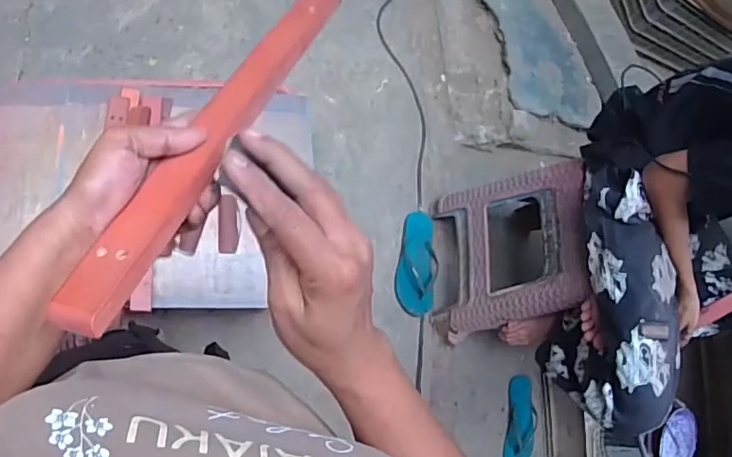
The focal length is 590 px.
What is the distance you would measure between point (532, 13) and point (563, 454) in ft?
4.33

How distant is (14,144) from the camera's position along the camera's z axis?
825mm

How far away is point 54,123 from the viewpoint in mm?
861

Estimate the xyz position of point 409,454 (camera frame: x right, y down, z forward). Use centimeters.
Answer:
(3.2, 13.9, 34.7)

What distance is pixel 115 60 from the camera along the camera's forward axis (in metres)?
1.25

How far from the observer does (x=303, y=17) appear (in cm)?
45.8

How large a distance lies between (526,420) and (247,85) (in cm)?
139.2

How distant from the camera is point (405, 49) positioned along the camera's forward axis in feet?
5.22

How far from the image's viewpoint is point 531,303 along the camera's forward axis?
3.976 feet

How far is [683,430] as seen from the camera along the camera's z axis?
1.33 meters

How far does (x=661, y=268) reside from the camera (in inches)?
37.10

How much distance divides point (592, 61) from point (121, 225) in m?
1.77

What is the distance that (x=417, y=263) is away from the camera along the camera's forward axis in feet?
4.77

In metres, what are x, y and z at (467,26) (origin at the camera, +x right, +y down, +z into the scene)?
(0.331, -0.597, 1.679)

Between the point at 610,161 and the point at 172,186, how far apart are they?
0.87 meters

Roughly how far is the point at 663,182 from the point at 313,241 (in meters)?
0.82

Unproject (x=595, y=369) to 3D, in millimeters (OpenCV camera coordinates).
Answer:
(433, 248, 993)
